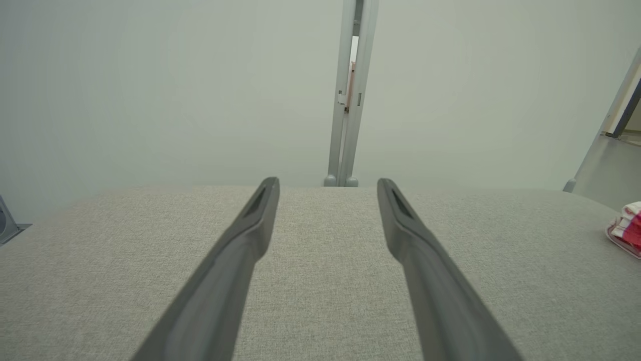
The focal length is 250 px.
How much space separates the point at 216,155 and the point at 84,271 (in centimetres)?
48.6

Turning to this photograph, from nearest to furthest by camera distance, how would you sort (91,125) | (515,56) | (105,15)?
(105,15) < (91,125) < (515,56)

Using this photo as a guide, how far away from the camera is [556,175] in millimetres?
906

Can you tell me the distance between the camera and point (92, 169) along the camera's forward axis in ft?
2.188

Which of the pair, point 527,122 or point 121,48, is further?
point 527,122

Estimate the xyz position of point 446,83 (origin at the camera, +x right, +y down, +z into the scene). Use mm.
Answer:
(361, -255, 694)

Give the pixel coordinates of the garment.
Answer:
(629, 228)

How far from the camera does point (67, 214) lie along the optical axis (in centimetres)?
33.7

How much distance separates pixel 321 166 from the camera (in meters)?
0.765

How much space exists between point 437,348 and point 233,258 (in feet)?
0.179

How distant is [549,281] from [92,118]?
965 millimetres

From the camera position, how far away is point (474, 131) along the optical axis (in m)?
0.776

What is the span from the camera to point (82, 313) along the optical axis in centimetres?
20.4

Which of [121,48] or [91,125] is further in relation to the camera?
[91,125]

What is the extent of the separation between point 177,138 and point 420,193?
634 mm

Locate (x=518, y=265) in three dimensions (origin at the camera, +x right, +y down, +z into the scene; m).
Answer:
(0.246, 0.116, 0.294)

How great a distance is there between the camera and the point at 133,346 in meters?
0.185

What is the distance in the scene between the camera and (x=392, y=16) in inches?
23.67
